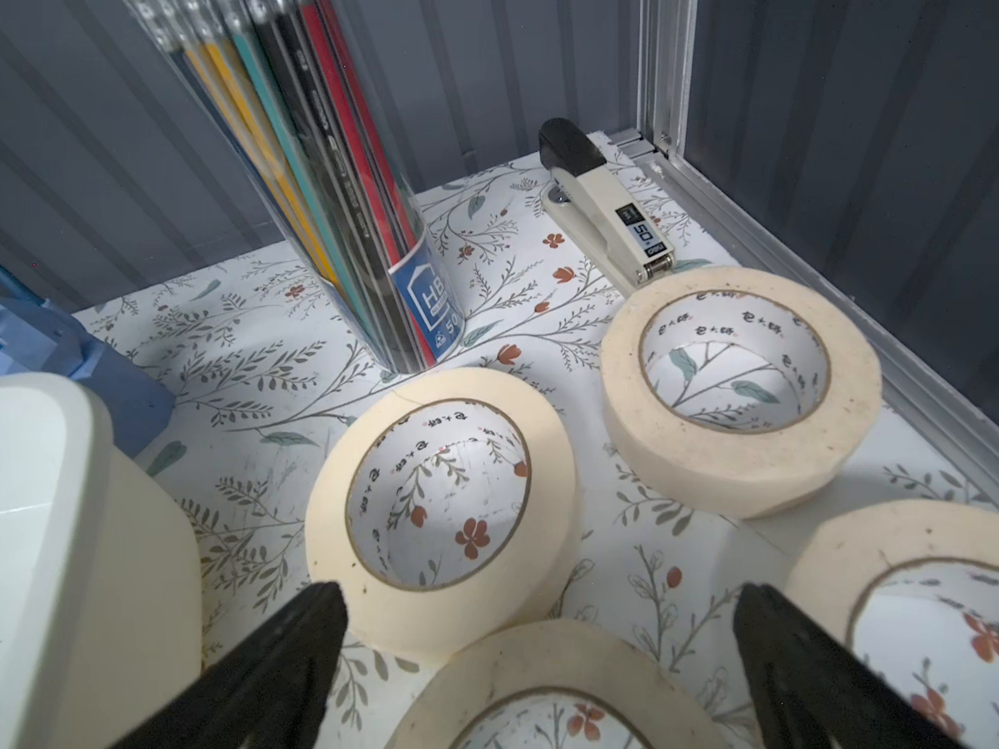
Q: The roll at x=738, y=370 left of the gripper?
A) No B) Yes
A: A
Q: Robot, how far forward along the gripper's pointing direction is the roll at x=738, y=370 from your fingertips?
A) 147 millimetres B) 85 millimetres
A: A
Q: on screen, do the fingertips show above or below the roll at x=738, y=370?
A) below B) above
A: A
